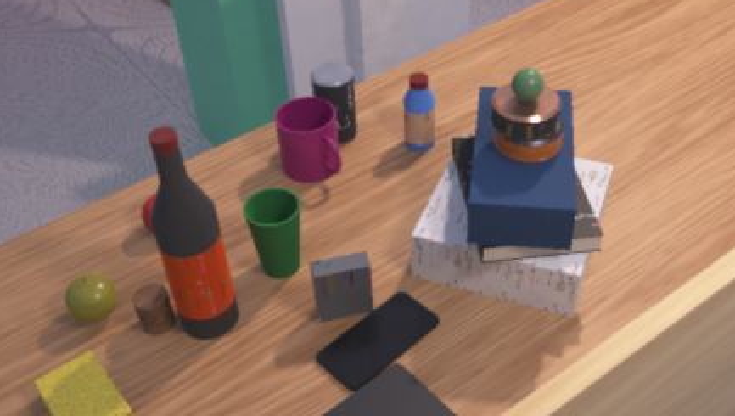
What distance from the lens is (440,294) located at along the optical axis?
1.15 metres

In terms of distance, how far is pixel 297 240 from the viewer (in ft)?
3.78

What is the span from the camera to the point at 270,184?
1.33 m

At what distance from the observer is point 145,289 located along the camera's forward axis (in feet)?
3.65

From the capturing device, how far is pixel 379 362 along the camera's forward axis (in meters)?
1.06

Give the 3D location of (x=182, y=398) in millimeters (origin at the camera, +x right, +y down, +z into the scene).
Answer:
(-223, 229, 1046)

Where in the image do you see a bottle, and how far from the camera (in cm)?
(420, 114), 132.1 cm

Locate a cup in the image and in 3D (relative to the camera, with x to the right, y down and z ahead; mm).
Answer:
(275, 238), at (-119, 40, 1118)

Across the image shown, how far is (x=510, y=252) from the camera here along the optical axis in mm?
1071

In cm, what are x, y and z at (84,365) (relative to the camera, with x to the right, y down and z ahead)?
(-34.2, 19.1, 105.1)

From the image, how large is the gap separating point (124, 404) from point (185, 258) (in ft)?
0.60

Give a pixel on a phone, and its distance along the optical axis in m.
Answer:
(377, 340), 1.085 m

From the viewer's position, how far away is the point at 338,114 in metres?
1.35

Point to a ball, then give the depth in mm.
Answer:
(527, 84), 1019 mm

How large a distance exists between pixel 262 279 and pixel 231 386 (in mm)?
177

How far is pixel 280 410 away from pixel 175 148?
0.33 meters

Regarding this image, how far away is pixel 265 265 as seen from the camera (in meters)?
1.17
